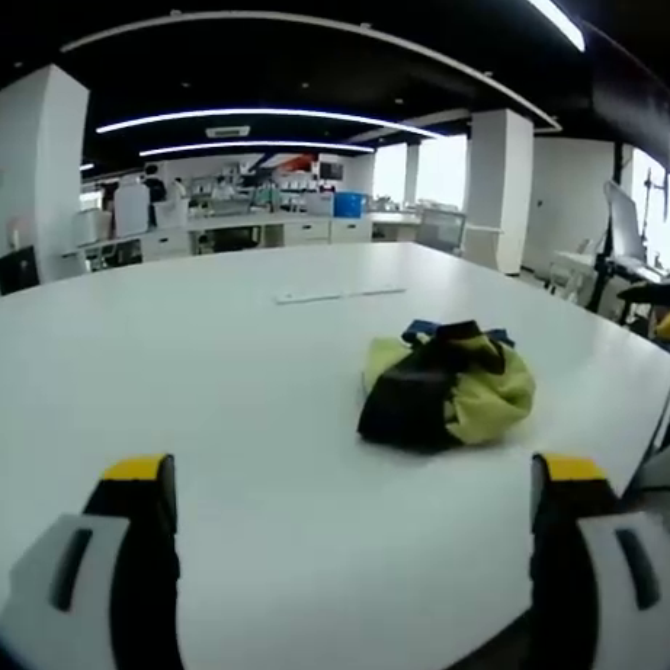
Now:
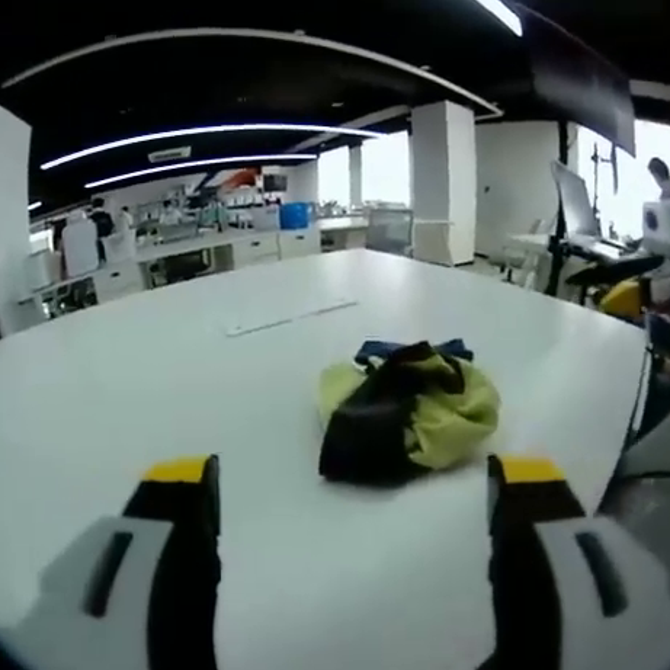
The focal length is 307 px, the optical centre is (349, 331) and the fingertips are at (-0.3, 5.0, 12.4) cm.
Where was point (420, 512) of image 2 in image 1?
[452, 481]
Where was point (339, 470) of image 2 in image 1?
[378, 432]
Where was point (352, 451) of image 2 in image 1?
[395, 412]
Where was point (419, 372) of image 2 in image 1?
[463, 351]
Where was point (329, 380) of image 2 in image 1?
[378, 348]
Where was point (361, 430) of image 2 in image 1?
[409, 393]
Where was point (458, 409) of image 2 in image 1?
[497, 389]
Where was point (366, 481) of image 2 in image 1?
[402, 446]
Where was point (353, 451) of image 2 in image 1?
[396, 412]
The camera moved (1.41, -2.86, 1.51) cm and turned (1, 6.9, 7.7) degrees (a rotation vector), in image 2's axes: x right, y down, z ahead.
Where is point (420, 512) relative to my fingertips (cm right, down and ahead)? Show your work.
In image 1: (452, 481)
Lens distortion: too large to triangulate
Depth by eye ~ 21.1 cm
Right of the camera ~ 5.7 cm
Down from the camera ~ 14.5 cm
From the fingertips = (right, down, depth) - fingertips = (5.7, 14.5, 21.1) - (-0.3, 5.0, 12.4) = (6.0, 9.5, 8.7) cm
Is that point where the fingertips would close? no
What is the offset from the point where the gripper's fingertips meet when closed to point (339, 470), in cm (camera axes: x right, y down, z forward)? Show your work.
In image 1: (378, 432)
Lens distortion: too large to triangulate
Depth by eye ~ 24.7 cm
Right of the camera ~ -0.9 cm
Down from the camera ~ 12.0 cm
From the fingertips = (right, down, depth) - fingertips = (-0.9, 12.0, 24.7) - (-0.3, 5.0, 12.4) = (-0.6, 7.0, 12.3) cm
Is that point where the fingertips would close? no
